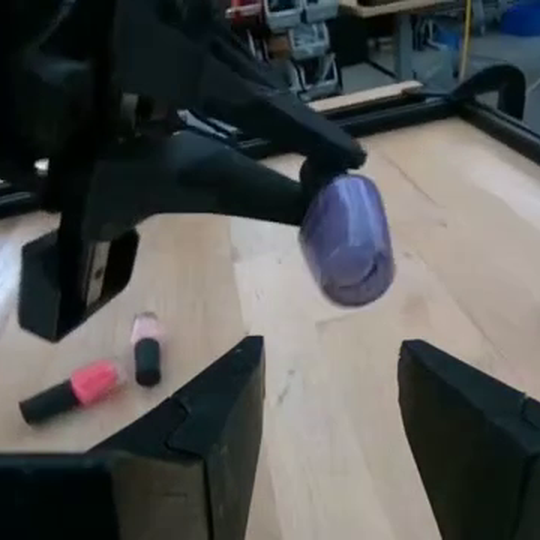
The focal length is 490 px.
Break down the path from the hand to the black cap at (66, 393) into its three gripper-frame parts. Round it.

6 in to the left, 5 in down and 6 in forward.

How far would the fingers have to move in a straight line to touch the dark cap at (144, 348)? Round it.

9 in.

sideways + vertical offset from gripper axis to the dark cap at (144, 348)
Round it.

4 in to the left and 4 in down.

